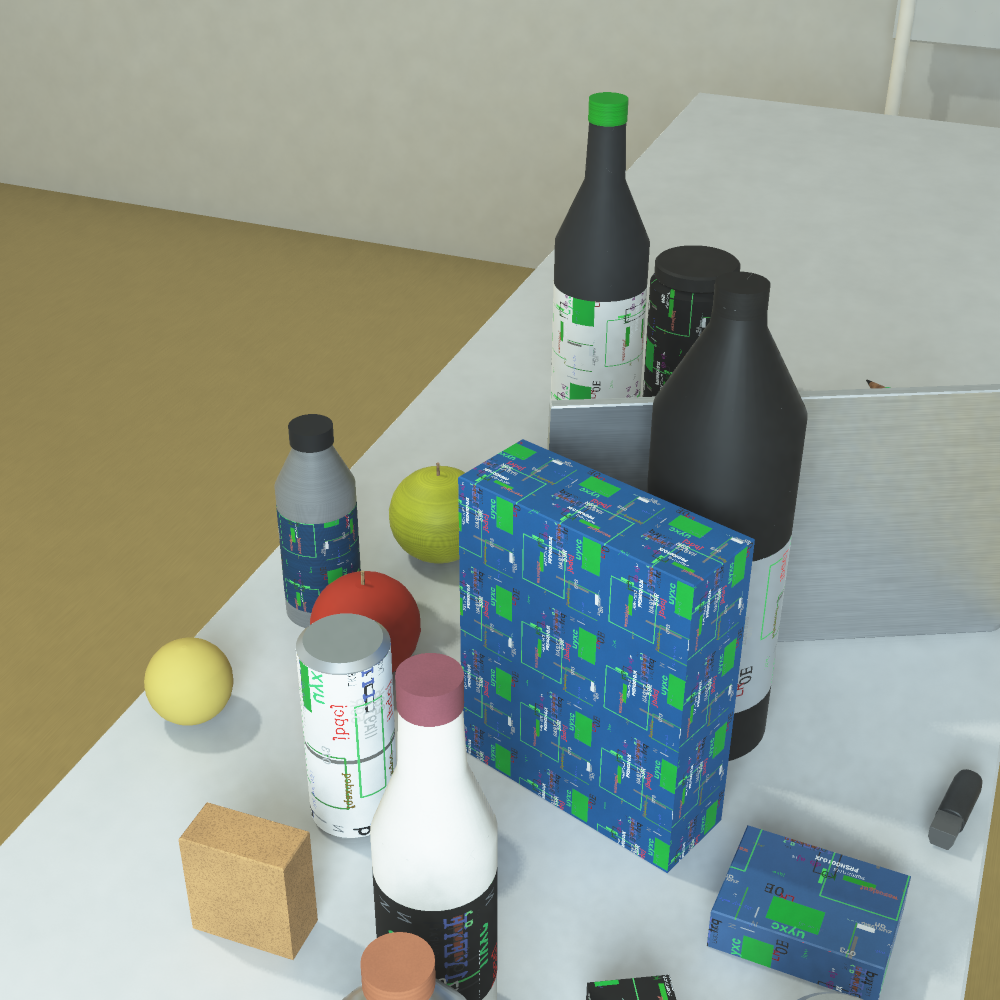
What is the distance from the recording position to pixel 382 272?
3.51 m

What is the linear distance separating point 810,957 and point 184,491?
206.3 cm

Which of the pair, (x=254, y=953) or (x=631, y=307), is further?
(x=631, y=307)

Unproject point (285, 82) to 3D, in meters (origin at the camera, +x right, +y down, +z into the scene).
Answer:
(-0.523, -1.018, 3.525)

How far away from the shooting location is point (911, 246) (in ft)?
5.33

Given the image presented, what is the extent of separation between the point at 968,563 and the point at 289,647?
472 mm

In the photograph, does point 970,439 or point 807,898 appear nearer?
point 807,898

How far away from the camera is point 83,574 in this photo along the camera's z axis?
2.45 m

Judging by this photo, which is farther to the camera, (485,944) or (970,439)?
(970,439)

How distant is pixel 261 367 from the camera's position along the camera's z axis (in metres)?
3.09

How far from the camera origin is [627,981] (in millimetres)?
728

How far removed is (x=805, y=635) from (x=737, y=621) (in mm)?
250

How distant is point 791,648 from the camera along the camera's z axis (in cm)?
101.6

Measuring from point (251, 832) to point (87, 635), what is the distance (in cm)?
162.7

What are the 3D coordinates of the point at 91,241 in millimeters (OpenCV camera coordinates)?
(-1036, -655, 3665)

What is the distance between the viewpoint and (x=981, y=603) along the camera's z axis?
1.01 meters

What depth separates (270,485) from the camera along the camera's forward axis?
268.9 centimetres
